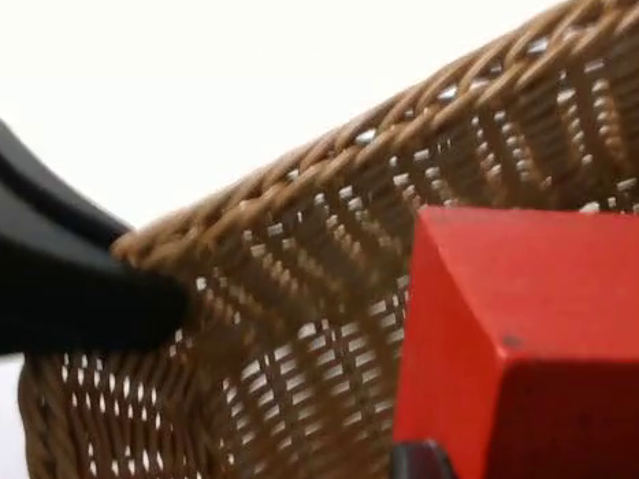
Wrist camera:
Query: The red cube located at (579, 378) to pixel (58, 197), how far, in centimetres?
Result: 16.9 cm
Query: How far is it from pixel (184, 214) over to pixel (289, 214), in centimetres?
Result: 3.2 cm
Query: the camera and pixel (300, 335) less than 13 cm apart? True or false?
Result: false
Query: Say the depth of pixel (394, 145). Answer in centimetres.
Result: 24.3 cm
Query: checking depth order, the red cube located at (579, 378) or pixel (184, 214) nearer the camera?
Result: the red cube located at (579, 378)
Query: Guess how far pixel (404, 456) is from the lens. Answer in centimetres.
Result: 11.0 cm
